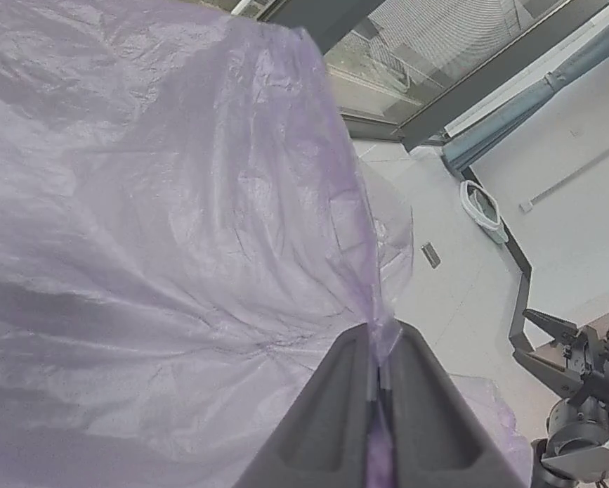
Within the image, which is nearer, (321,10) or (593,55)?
(321,10)

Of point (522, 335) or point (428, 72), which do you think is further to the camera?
point (522, 335)

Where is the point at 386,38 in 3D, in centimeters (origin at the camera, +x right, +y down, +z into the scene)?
(27.0, -69.2, 108.7)

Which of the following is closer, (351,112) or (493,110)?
(351,112)

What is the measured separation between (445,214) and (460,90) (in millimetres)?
737

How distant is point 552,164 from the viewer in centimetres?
231.9

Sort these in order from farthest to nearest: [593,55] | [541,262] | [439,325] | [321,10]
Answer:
[541,262], [593,55], [439,325], [321,10]

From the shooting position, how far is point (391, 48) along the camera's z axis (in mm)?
1164

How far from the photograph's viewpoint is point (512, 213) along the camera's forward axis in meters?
2.62

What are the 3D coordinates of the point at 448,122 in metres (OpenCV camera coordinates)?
(0.833, -0.683, 1.924)

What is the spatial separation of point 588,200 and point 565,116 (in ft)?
2.20

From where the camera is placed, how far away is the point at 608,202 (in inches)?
84.20

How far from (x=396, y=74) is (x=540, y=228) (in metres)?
1.96

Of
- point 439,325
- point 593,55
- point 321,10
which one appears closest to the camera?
point 321,10

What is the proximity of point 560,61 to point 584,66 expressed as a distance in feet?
0.61

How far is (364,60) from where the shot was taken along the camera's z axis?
46.07 inches

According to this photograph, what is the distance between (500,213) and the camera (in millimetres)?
2677

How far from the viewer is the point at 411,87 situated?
1.57 metres

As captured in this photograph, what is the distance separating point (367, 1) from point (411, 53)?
2.380 feet

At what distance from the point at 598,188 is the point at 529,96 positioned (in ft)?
2.94

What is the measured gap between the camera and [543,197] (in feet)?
7.98

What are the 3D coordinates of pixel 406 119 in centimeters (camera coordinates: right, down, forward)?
(58.7, -70.9, 197.6)

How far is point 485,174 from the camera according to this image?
8.692 ft
